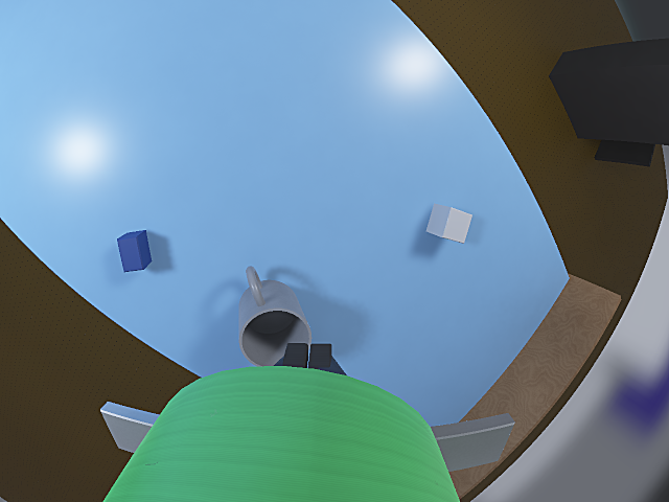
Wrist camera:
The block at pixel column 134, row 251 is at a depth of twenty-nine centimetres.
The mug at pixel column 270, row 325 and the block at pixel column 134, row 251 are twenty centimetres apart.
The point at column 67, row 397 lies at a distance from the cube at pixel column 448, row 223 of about two hundred six centimetres.
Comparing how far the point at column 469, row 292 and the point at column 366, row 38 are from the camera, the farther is the point at column 469, row 292.
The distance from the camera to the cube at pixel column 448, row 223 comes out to thirty-nine centimetres.
